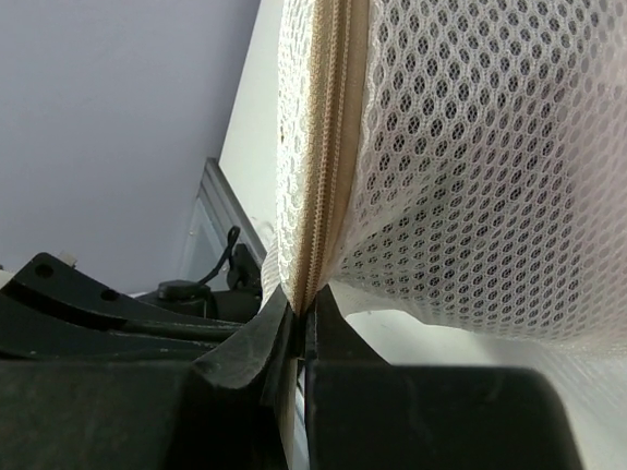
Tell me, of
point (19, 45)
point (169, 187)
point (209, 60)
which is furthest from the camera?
point (169, 187)

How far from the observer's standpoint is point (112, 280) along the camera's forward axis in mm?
761

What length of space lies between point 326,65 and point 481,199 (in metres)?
0.060

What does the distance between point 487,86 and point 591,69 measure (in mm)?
33

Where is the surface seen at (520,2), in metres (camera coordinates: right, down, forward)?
(0.054, -0.061, 0.110)

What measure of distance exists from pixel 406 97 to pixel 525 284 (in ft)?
0.249

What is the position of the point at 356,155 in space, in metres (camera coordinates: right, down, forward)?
(0.011, -0.020, 0.108)

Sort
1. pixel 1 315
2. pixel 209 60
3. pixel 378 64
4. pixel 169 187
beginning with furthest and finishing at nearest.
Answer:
1. pixel 169 187
2. pixel 209 60
3. pixel 1 315
4. pixel 378 64

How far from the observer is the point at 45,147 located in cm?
57.6

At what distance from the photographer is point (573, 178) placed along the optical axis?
0.126 metres

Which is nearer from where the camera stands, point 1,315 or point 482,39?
point 482,39

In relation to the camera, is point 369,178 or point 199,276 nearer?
point 369,178

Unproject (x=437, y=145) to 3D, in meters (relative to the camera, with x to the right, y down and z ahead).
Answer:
(0.033, -0.024, 0.112)

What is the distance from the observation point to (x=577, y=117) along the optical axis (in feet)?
0.390

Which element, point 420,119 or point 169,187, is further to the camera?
point 169,187

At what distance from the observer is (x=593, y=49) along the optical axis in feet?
0.379

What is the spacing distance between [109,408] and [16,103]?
0.635 metres

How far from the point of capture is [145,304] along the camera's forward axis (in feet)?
0.677

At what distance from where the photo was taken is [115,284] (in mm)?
768

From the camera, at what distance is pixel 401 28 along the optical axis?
0.338 ft

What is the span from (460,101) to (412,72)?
0.049 ft

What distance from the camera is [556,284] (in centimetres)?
14.0

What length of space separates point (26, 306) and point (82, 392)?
19.5 cm
